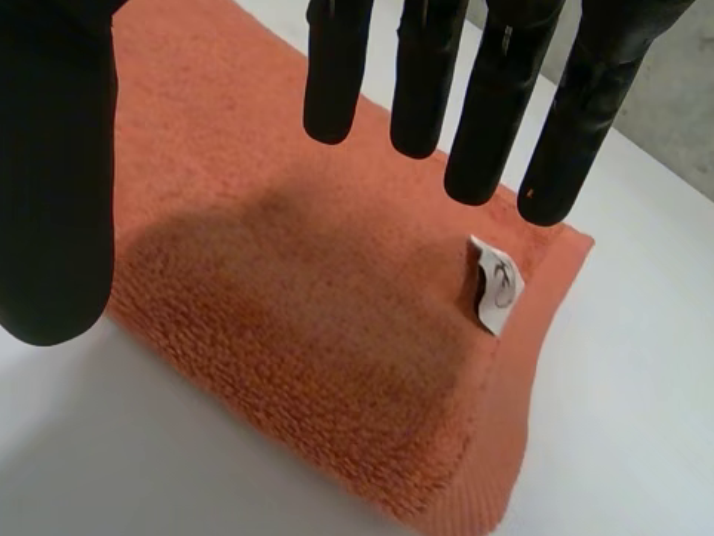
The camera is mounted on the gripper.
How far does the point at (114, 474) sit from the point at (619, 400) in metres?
0.209 meters.

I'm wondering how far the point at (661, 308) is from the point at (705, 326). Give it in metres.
0.035 meters.

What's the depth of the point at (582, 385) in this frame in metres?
0.250 meters.

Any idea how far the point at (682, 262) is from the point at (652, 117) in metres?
0.249 meters.

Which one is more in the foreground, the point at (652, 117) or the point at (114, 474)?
The point at (114, 474).

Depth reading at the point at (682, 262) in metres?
0.420 meters.

